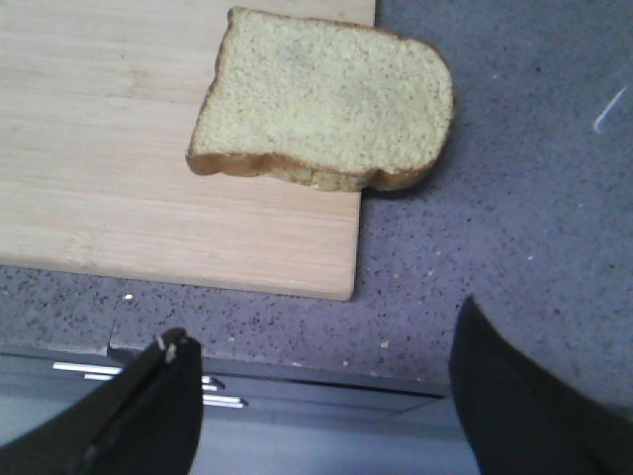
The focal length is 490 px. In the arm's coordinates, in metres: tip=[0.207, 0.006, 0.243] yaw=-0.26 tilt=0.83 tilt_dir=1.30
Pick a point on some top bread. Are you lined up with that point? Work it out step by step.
Top bread: at (323, 104)
Going straight down, the gripper lands at: (326, 416)
Offset right in the picture ≈ 0.003 m
Offset up in the picture ≈ 0.164 m
Picture right, in the arm's axes = (cos(yaw), sin(yaw)) = (cos(-0.26), sin(-0.26)) = (0.966, -0.257)
Picture up, in the arm's axes = (-sin(yaw), cos(yaw)) = (0.257, 0.966)
Move = offset right · picture right + offset up · picture up = 0.003 · (0.966, -0.257) + 0.164 · (0.257, 0.966) = (0.045, 0.158) m
Target = tip + move = (0.207, 0.006) + (0.045, 0.158) = (0.252, 0.164) m
Distance to move = √(0.045² + 0.158²) = 0.164 m
Lined up (within 0.02 m)? 0.164 ≥ 0.02, so no
